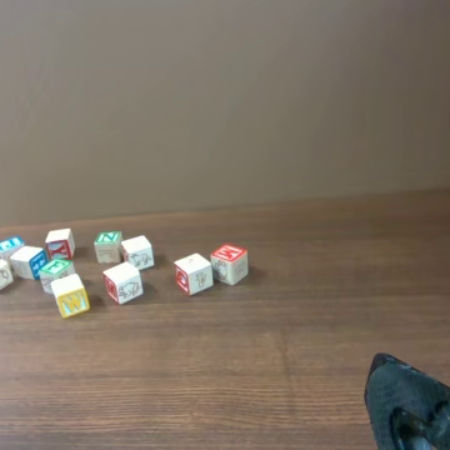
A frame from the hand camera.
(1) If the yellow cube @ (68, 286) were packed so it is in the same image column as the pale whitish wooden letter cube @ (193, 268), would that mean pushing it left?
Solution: no
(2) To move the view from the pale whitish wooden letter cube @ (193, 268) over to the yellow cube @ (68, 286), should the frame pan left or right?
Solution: left
